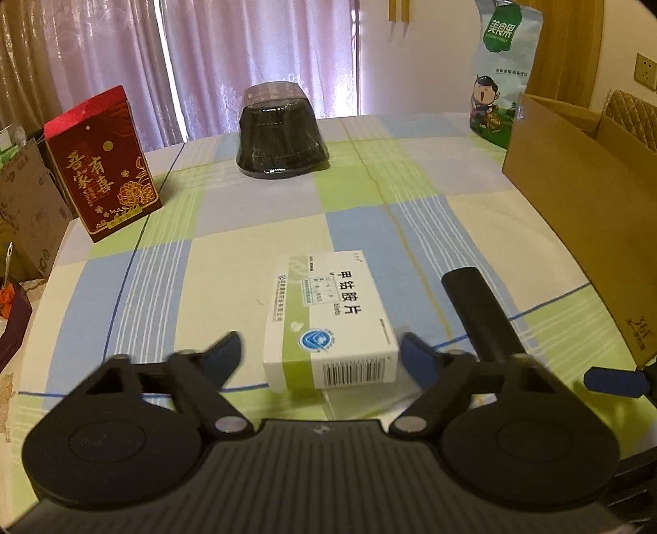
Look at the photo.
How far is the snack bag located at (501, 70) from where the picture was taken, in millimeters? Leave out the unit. 359
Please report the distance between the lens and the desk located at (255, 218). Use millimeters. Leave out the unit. 323
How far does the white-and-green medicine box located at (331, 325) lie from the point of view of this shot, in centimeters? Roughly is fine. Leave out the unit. 17
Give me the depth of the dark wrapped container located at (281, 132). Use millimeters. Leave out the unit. 352
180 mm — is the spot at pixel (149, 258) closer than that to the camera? no
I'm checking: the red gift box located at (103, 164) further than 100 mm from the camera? yes
